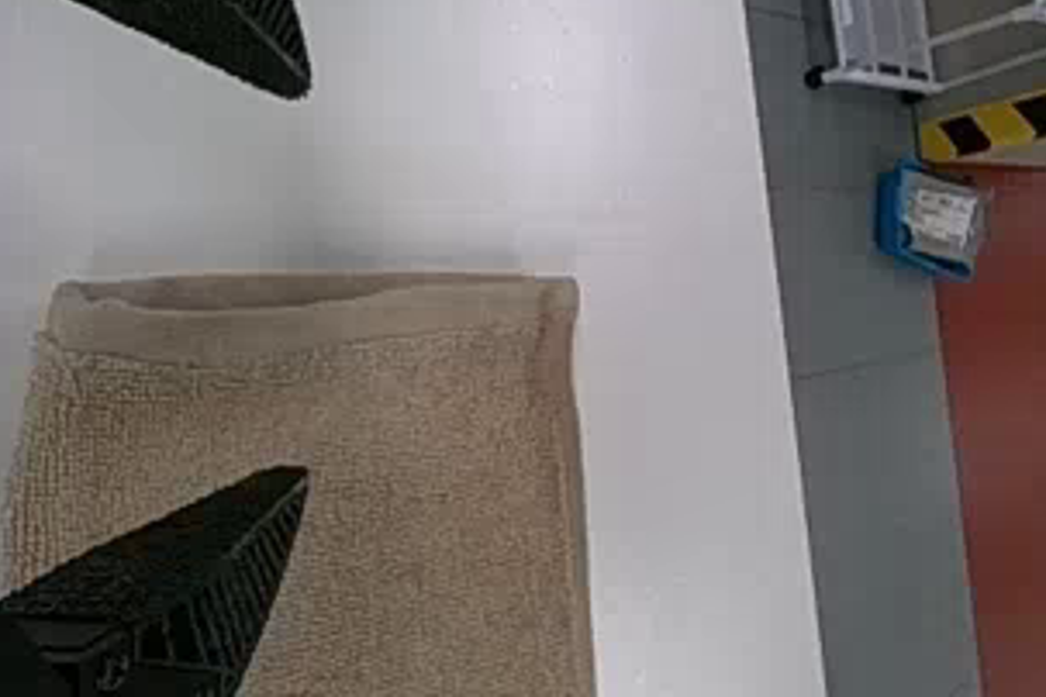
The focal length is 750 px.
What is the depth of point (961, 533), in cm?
187.9
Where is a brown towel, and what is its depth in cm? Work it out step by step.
Location: (388, 381)
Edges: (12, 486), (581, 486)
Span in the image = 581 − 12 = 569 px
Real span ≈ 16.9 cm
Distance from the camera = focal length × real span ÷ span in the image = 750 × 16.9 ÷ 569 = 22.3 cm
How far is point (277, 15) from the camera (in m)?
0.159
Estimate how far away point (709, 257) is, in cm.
33.7
